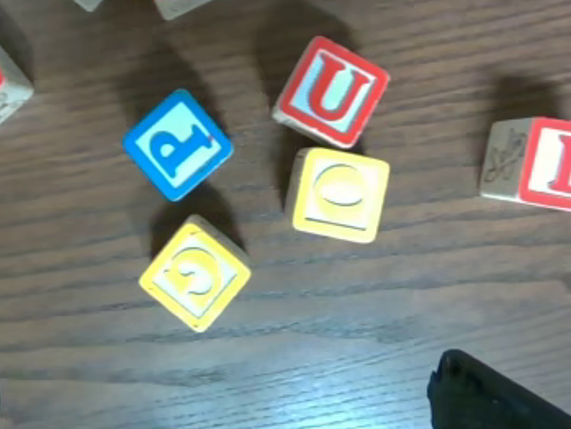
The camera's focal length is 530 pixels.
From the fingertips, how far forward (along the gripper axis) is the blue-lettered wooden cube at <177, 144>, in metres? 0.107
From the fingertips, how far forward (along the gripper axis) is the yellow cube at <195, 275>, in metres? 0.088
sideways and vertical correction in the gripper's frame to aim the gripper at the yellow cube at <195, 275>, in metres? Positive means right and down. (-0.004, 0.039)
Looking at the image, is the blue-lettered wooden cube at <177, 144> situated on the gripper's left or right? left
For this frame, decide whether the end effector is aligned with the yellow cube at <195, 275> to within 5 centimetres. Yep
